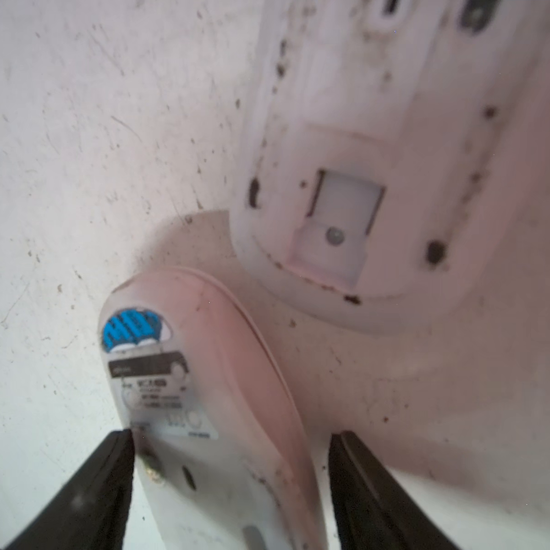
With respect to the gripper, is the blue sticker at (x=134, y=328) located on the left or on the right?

left

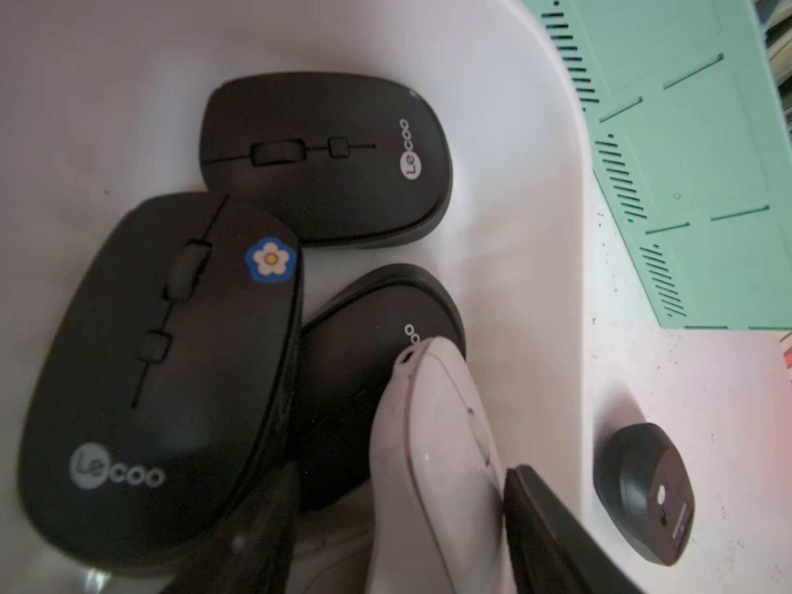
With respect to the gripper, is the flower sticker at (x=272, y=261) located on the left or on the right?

left

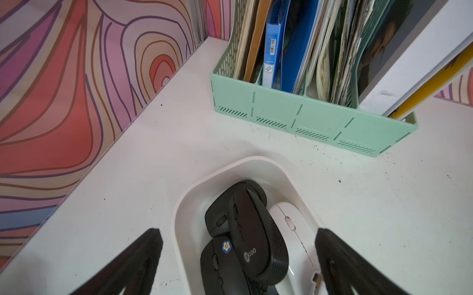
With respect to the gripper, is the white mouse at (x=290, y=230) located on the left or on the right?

right

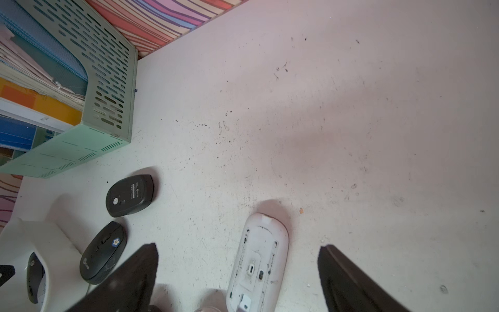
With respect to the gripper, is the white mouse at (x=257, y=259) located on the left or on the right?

right

